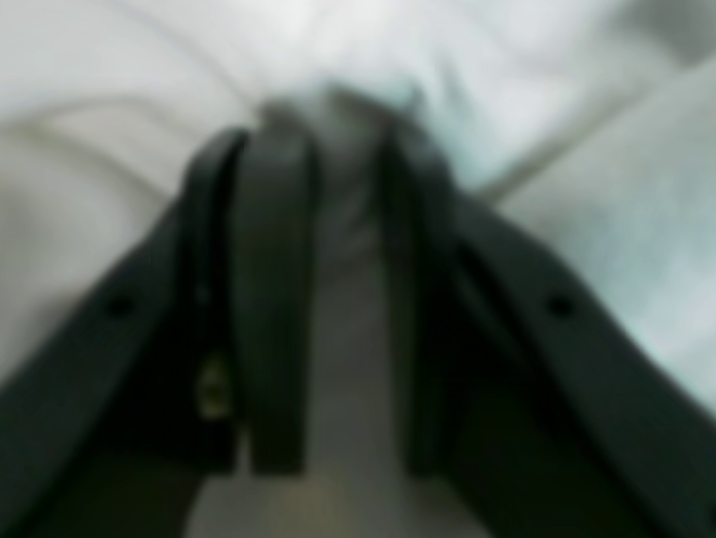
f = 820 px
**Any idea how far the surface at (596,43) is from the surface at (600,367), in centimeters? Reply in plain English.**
Straight-line distance, the surface at (596,43) to the surface at (600,367): 6.0 cm.

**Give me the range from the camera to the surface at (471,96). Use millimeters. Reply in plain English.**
The surface at (471,96) is at a depth of 109 mm.

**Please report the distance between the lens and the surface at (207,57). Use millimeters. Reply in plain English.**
Seen from the camera, the surface at (207,57) lies at a depth of 114 mm.

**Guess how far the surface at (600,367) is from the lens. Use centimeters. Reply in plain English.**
The camera sees the surface at (600,367) at a depth of 7.4 cm.

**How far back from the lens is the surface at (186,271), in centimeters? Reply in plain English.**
Along the camera's viewing axis, the surface at (186,271) is 8.9 cm out.

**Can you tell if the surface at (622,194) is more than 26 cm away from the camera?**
no

